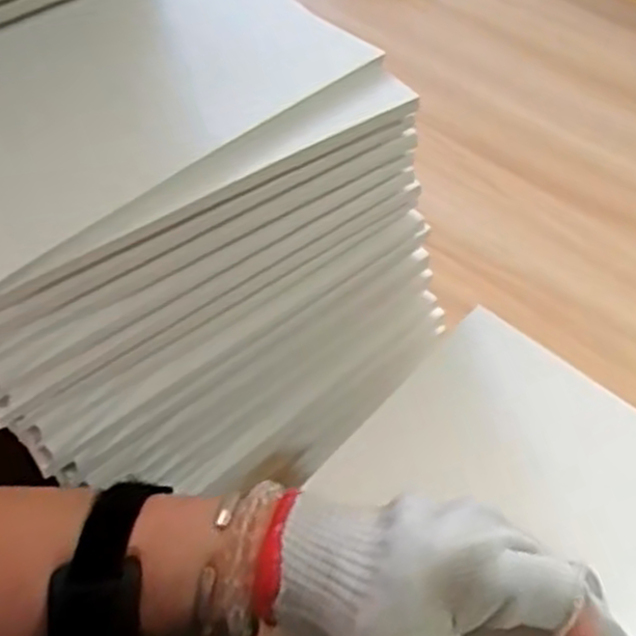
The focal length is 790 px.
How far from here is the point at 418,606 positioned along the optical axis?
0.324 m

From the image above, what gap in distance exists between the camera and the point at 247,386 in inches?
20.35

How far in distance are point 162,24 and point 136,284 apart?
244mm

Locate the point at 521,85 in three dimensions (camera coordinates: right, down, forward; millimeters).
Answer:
(248, -284, 915)

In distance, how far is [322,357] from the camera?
548 mm

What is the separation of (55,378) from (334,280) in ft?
0.550

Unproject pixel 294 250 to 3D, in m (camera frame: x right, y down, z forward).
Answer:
(-0.013, -0.041, 0.468)

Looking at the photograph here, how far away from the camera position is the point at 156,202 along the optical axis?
396 mm

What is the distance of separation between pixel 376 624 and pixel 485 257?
0.479 metres

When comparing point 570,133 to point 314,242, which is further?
point 570,133

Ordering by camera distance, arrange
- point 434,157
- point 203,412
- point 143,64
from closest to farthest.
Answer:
point 203,412
point 143,64
point 434,157

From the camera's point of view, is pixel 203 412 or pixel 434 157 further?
pixel 434 157

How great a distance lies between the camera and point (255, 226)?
1.437 ft

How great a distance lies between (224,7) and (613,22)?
0.654 metres

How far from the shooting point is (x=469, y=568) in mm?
324

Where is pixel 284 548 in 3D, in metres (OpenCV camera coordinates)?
(-0.012, 0.093, 0.351)

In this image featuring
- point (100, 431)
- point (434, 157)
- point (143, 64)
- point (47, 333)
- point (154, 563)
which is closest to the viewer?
point (154, 563)

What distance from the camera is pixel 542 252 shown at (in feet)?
2.515

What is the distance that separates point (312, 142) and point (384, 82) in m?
0.064

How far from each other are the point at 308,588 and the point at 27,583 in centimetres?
11.4

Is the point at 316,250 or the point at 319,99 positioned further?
the point at 316,250

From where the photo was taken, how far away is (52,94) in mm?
580

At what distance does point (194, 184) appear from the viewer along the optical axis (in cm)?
40.0
